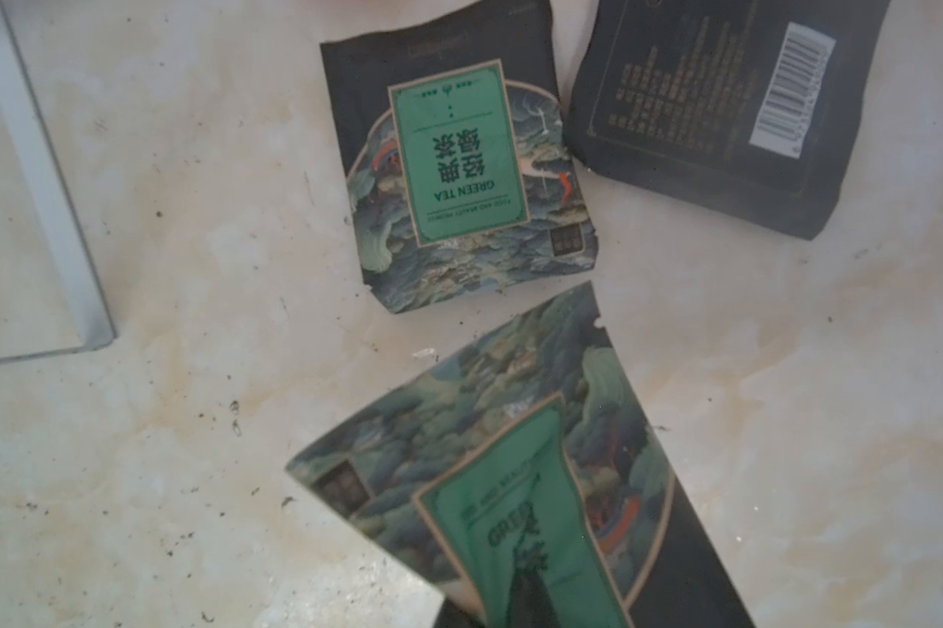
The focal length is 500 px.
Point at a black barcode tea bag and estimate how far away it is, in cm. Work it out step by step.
Location: (714, 111)
Endpoints: (592, 33), (860, 111)
Size in pixels = sqrt((860 - 592)**2 + (111 - 33)**2) = 279 px
Real size ~ 8.4 cm
Distance = focal length * real size / size in pixels = 500 * 8.4 / 279 = 15.1 cm
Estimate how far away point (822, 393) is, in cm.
15.8
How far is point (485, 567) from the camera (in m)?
0.079
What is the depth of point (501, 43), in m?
0.159
